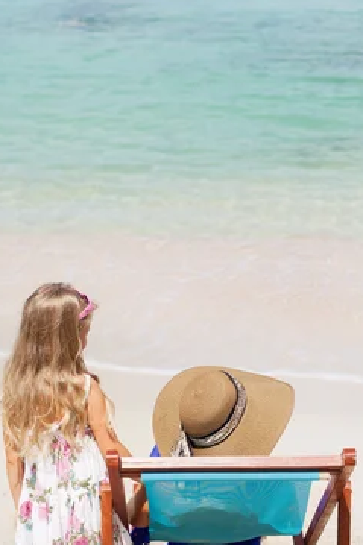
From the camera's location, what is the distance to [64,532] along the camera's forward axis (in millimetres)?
3146

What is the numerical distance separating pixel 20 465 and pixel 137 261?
15.3 ft

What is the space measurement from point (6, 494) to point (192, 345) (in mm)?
2040

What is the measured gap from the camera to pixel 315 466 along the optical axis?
280 centimetres

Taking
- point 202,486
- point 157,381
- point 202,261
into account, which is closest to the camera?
point 202,486

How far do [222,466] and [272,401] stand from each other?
1.62ft

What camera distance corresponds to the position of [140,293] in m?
7.12

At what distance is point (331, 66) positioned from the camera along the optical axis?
48.7 feet

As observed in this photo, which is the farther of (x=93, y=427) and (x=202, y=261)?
(x=202, y=261)

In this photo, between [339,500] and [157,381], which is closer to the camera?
[339,500]

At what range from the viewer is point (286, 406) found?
3259 millimetres

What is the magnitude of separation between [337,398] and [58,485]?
2544mm

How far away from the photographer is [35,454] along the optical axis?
10.3 ft

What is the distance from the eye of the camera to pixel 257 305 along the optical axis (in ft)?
22.5

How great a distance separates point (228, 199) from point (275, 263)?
1.73 m

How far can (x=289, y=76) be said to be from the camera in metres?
14.3

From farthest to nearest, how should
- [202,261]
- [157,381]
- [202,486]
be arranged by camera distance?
[202,261], [157,381], [202,486]

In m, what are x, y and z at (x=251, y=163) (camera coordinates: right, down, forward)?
(0.66, -1.03, 10.40)

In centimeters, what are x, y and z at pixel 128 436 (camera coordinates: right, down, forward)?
(-25, 76, 505)

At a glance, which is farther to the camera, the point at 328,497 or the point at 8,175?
the point at 8,175

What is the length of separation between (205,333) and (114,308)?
0.72 meters

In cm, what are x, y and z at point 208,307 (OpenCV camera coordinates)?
(17, 22, 685)

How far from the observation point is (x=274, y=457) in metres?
2.81
